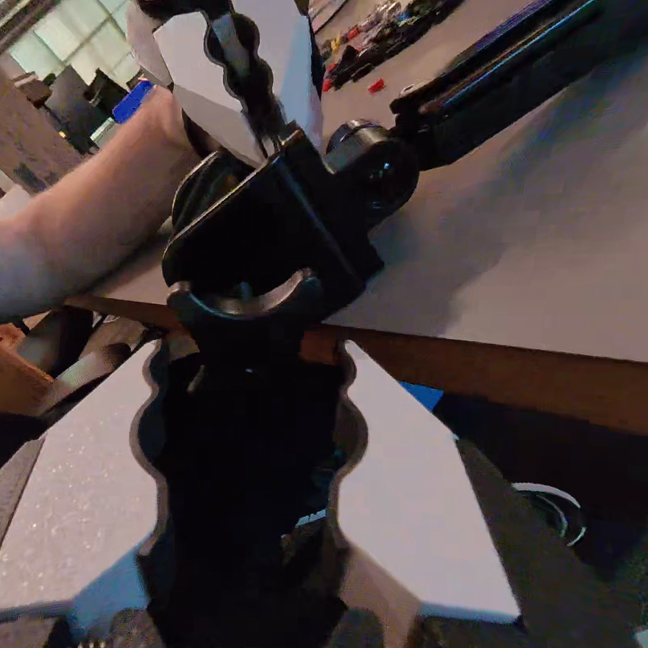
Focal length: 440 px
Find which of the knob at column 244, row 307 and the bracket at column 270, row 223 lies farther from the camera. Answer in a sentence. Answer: As for the knob at column 244, row 307 and the bracket at column 270, row 223, the farther away is the bracket.
